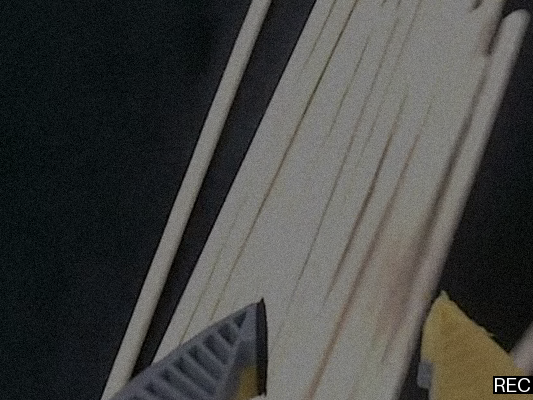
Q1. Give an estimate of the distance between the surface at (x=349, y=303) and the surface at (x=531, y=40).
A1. approx 0.095 meters

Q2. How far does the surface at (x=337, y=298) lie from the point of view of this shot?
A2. The surface at (x=337, y=298) sits about 0.174 meters away.

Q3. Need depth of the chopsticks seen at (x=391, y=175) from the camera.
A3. Approximately 0.176 meters.

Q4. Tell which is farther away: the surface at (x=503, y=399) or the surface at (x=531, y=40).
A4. My answer is the surface at (x=531, y=40).

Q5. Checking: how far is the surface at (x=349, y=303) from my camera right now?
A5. Estimated at 0.173 meters.

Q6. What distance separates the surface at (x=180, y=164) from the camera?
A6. Depth: 0.187 meters.

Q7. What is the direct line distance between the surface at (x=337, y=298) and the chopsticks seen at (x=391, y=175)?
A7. Estimated: 0.040 meters.

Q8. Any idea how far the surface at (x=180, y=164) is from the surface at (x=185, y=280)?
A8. It comes to 0.036 meters.

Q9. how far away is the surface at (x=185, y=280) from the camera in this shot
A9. It's 0.183 meters away.

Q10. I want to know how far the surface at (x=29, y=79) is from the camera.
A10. Around 0.196 meters.

